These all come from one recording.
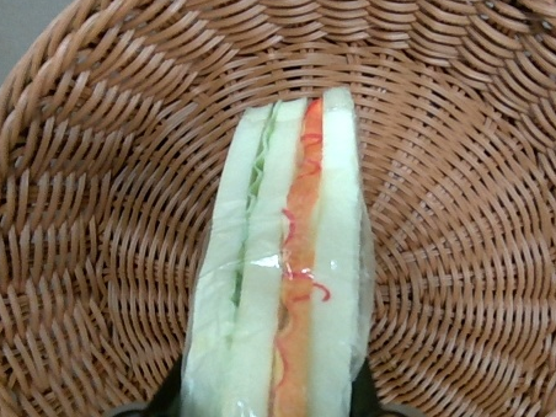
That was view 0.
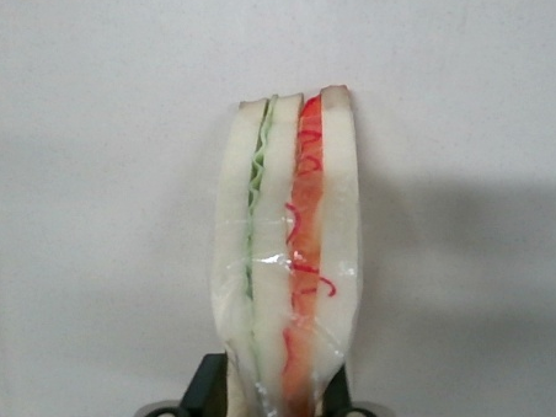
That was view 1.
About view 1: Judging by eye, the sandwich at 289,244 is 15 centimetres from the camera.
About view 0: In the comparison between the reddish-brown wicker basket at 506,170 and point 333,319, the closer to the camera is point 333,319.
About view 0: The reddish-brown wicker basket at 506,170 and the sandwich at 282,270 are 12 centimetres apart.
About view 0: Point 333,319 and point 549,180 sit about 13 centimetres from each other.
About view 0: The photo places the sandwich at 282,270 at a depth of 14 centimetres.
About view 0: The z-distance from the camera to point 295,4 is 18 centimetres.
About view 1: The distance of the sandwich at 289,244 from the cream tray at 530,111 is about 11 centimetres.
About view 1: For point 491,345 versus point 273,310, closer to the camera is point 273,310.
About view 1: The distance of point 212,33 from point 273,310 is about 12 centimetres.
